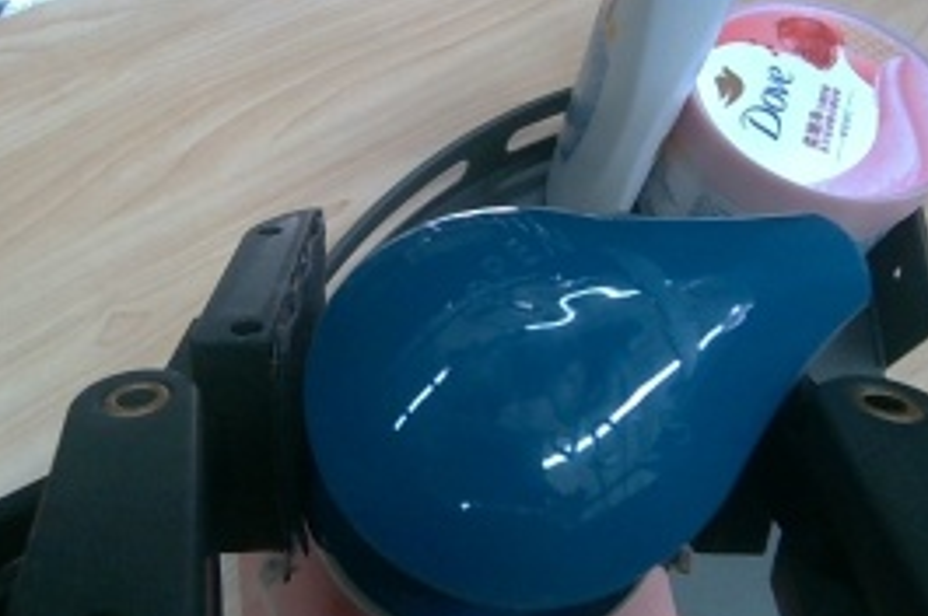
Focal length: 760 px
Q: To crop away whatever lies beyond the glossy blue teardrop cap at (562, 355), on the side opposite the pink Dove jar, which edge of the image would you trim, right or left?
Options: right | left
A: left
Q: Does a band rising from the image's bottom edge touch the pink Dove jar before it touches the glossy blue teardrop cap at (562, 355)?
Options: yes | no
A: no
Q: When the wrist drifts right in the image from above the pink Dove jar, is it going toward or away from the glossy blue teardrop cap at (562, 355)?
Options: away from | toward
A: away from
